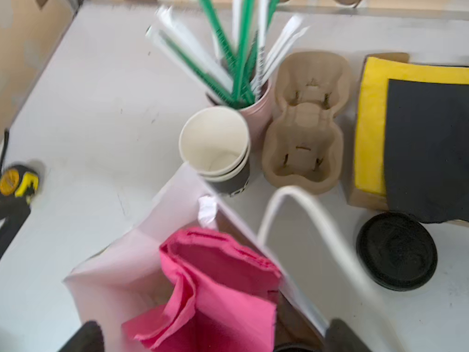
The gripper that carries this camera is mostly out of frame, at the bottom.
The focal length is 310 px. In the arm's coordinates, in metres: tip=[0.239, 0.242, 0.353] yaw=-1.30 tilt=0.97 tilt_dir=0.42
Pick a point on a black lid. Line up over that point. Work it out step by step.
Black lid: at (396, 245)
Spot straight below the gripper: (271, 335)
Error right in the picture ≈ 0.161 m
Error up in the picture ≈ 0.090 m
Picture right, in the arm's axes = (cos(yaw), sin(yaw)) = (cos(-1.30), sin(-1.30)) = (0.267, -0.964)
Picture up, in the arm's axes = (-sin(yaw), cos(yaw)) = (0.964, 0.267)
Move = error right * picture right + error up * picture up = 0.161 * (0.267, -0.964) + 0.090 * (0.964, 0.267) = (0.130, -0.131) m
New position = tip + move = (0.239, 0.242) + (0.130, -0.131) = (0.369, 0.111) m
Length of the move = sqrt(0.130^2 + (-0.131)^2) = 0.185 m
Lined up to begin with (within 0.02 m)? 0.185 >= 0.02, so no
